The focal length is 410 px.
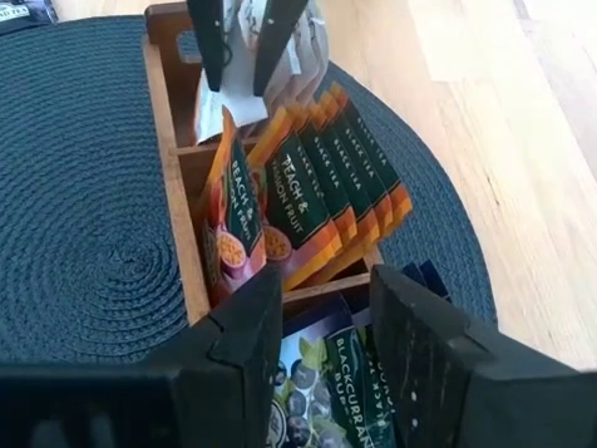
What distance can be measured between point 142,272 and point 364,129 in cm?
12.9

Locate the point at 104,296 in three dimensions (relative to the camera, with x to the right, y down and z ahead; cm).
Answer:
(-9.5, 3.6, 19.6)

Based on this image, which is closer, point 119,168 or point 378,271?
point 378,271

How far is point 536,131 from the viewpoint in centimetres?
28.4

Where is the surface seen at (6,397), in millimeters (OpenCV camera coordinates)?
(-24, 14, 33)

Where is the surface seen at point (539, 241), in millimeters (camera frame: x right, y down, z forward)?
(142, 10, 240)

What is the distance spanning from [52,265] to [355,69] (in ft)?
0.763

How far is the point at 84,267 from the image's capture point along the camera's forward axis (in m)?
0.203

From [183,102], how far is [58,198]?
87mm

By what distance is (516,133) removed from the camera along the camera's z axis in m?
0.281

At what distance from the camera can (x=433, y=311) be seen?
3.05 inches

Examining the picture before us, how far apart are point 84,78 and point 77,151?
0.198 ft

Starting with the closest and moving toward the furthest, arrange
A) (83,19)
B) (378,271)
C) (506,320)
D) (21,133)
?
(378,271), (506,320), (21,133), (83,19)

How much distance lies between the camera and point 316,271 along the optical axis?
158 mm

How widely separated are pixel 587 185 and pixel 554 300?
0.304 feet

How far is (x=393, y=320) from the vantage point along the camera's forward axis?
3.47 inches

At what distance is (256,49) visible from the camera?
0.155m

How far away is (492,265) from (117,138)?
0.758 feet

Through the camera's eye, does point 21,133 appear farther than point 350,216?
Yes

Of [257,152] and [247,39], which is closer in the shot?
[247,39]

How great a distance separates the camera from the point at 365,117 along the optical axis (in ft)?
0.880

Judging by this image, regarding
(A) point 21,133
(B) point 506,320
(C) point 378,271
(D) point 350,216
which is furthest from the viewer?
(A) point 21,133

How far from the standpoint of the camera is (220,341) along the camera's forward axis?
0.065 meters
